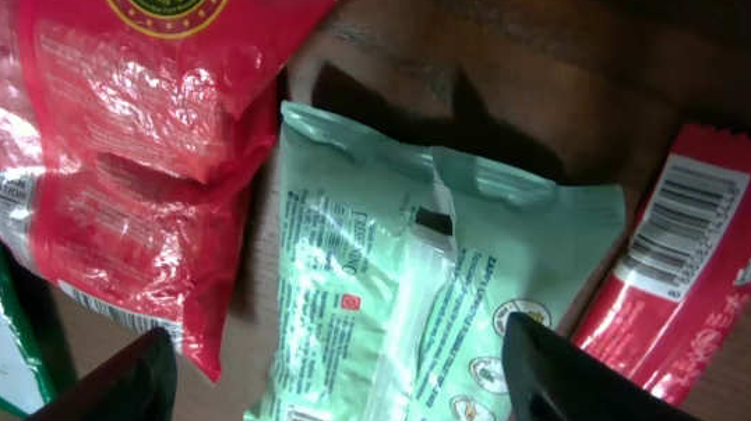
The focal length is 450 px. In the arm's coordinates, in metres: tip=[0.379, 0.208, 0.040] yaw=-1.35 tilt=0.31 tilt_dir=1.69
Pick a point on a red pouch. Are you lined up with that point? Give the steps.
Red pouch: at (693, 266)
Going straight down, the gripper lands at: (362, 284)
Gap right in the image ≈ 0.075 m
Gap up in the image ≈ 0.014 m
Image right, in the arm's axes = (cos(yaw), sin(yaw)) = (cos(-1.35), sin(-1.35)) = (0.219, -0.976)
Image up, in the arm's axes = (-sin(yaw), cos(yaw)) = (0.976, 0.219)
Move = gap right × image right + gap up × image up = 0.075 × (0.219, -0.976) + 0.014 × (0.976, 0.219) = (0.030, -0.070) m
Goal = tip + move = (0.379, 0.208) + (0.030, -0.070) = (0.409, 0.138) m
Distance to move = √(0.030² + (-0.070)²) = 0.076 m
Lined up (within 0.02 m)? 0.076 ≥ 0.02, so no
